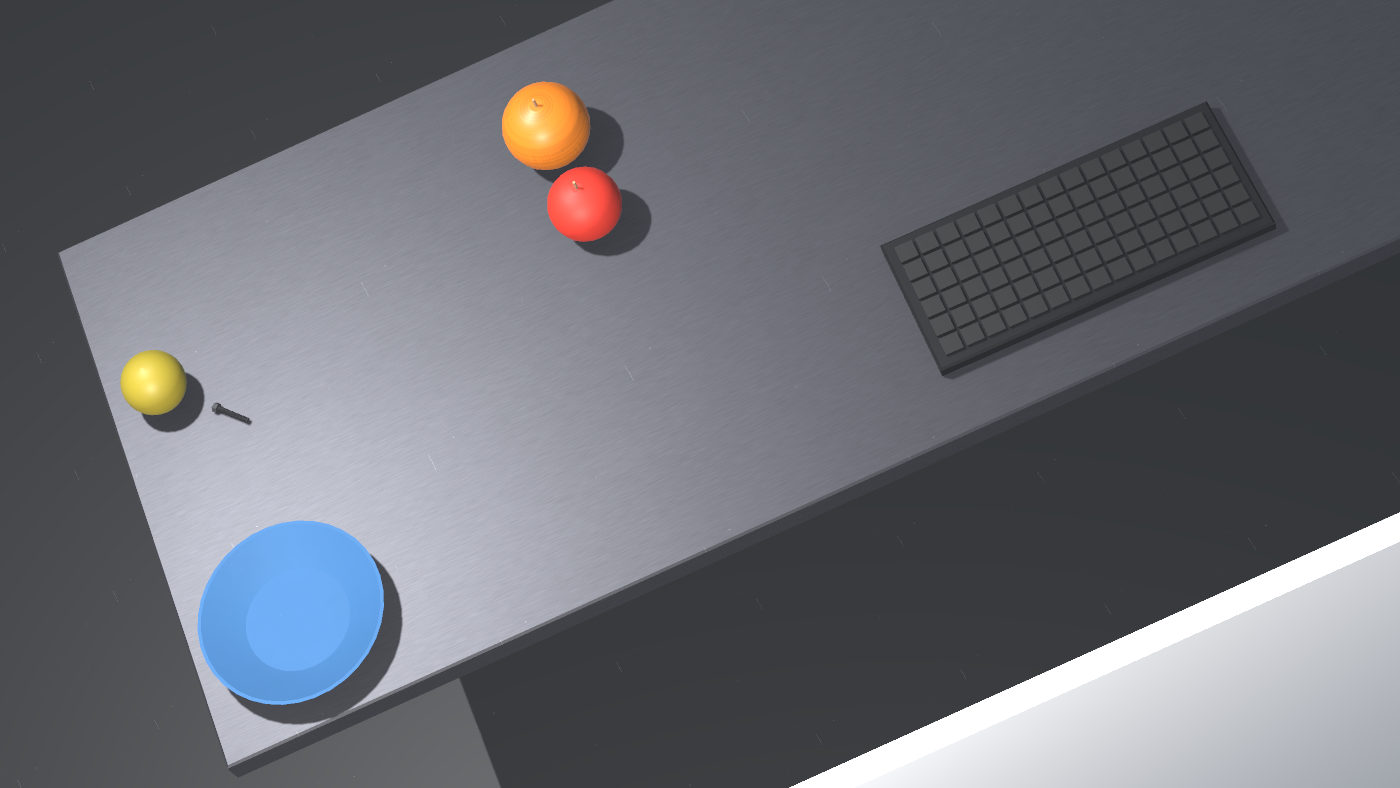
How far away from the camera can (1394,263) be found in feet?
10.549

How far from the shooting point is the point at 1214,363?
3208mm

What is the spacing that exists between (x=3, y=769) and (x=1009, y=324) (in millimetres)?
1546

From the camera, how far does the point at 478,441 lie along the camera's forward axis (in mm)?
2377

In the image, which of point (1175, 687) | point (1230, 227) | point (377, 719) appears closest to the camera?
point (1175, 687)

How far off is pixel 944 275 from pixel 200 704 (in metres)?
1.317

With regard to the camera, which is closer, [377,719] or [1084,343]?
[1084,343]

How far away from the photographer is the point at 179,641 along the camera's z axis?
10.895 ft

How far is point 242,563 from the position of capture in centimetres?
235.4

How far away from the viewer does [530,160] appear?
2.431 metres

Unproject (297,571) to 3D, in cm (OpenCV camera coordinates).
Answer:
(-33.9, 14.9, 235.6)

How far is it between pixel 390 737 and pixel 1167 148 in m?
1.298

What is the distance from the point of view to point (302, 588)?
7.705ft

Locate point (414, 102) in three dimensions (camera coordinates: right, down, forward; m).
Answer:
(-0.258, -0.263, 2.529)

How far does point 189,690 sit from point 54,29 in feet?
3.195

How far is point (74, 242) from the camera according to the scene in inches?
140.94

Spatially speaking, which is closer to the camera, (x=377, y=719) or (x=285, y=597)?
(x=285, y=597)
